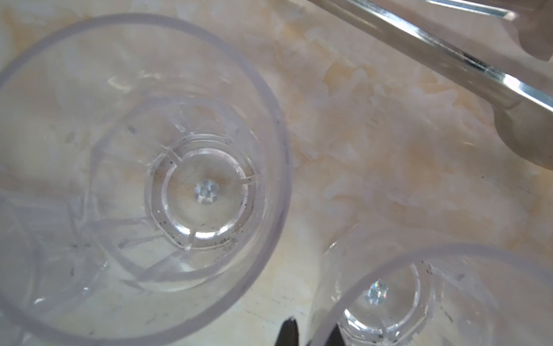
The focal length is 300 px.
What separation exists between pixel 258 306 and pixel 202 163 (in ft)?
0.261

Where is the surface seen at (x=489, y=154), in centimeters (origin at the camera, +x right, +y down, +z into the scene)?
(13.6, -1.1, 17.5)

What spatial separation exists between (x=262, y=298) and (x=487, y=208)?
0.473 feet

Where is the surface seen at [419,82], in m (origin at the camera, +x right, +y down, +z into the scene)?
(0.092, -0.055, 0.180)

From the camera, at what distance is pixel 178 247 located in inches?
6.61

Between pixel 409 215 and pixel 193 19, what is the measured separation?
6.71 inches

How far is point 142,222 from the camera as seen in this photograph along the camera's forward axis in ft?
0.556

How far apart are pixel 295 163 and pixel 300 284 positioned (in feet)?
0.207

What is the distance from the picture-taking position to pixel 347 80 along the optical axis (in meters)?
0.180

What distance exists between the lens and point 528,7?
6.06 inches

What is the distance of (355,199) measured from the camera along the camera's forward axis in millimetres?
171

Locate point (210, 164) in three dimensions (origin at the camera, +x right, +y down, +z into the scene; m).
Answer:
(-0.036, -0.005, 0.173)

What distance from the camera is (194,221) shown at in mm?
170

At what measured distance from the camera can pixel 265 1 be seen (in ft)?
0.610

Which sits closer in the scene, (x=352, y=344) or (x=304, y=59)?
(x=352, y=344)

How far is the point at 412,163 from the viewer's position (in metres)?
0.174

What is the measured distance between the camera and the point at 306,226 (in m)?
0.169

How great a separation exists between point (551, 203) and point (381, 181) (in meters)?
0.113

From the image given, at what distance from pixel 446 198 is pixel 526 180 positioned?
0.057 meters
